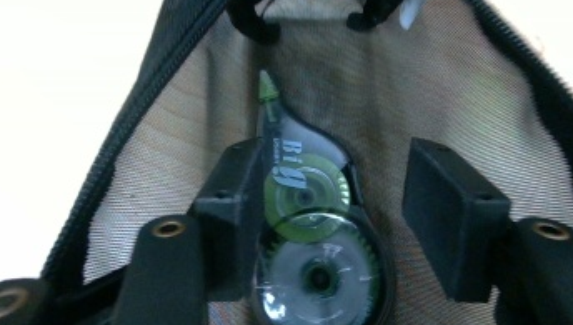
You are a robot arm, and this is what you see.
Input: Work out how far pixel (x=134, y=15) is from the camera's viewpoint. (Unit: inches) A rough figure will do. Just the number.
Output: 6
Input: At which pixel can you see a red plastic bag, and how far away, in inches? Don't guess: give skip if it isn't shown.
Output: skip
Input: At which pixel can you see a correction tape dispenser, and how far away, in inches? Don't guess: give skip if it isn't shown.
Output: (x=308, y=244), 4 inches
